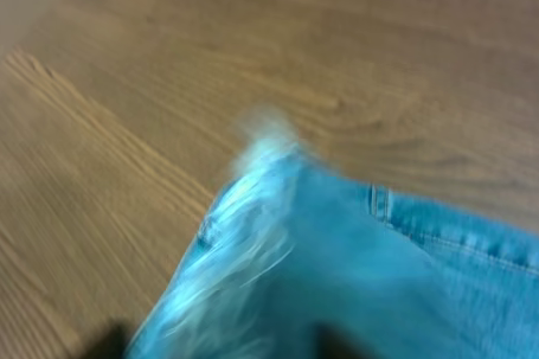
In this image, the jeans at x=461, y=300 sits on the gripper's right.
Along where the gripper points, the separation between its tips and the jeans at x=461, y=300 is 10.3cm.
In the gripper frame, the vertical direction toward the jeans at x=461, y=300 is down.
